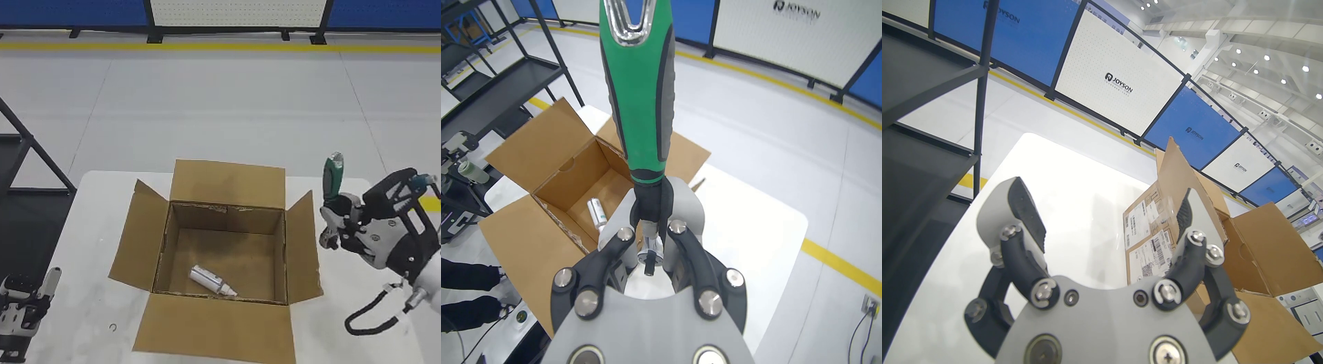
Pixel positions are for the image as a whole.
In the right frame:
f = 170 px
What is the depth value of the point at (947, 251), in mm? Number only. 241
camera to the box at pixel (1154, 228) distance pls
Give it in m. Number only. 0.354
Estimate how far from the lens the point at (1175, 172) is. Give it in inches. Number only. 11.9
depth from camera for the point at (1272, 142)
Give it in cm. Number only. 410.1
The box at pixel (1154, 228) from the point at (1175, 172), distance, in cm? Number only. 13.0
